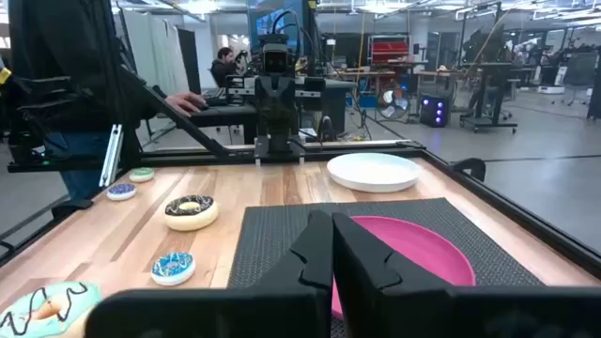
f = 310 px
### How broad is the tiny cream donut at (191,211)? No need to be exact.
75 mm.

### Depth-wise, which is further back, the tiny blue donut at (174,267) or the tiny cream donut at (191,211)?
The tiny cream donut.

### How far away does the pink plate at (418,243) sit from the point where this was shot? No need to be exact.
396 mm.

